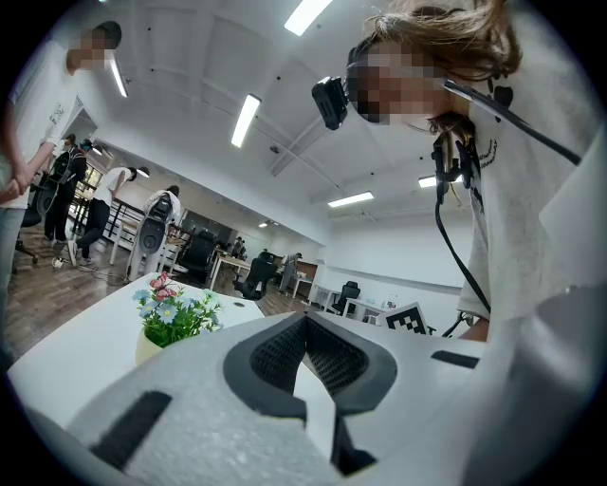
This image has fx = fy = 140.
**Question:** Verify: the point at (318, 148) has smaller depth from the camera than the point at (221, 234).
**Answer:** Yes.

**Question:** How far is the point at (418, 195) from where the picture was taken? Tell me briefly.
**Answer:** From where the picture was taken, the point at (418, 195) is about 9.1 ft away.

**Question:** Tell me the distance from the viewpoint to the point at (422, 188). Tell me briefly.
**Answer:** The point at (422, 188) is at a depth of 8.4 ft.

